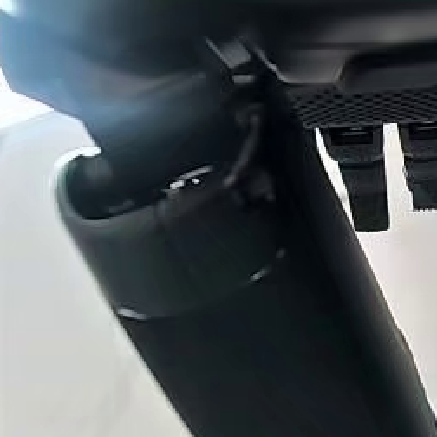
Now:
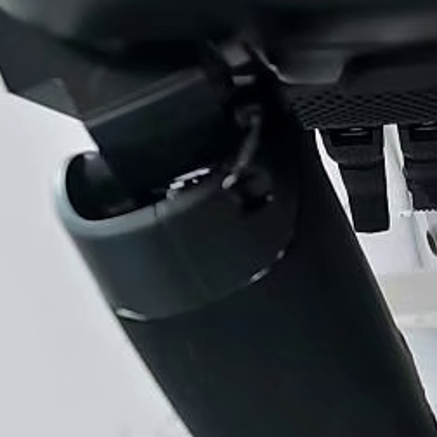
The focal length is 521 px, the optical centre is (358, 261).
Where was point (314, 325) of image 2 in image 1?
on the gripper
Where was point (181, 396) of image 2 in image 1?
on the gripper
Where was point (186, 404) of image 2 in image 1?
on the gripper
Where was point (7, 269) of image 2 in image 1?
out of view
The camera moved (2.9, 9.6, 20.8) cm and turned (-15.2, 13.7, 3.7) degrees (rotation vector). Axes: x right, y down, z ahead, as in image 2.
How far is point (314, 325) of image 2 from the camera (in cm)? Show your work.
Match in image 1: it moves with the camera, so can't triangulate
Depth by eye ≈ 6.8 cm
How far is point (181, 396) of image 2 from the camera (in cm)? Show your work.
Match in image 1: it moves with the camera, so can't triangulate
Depth by eye ≈ 6.9 cm
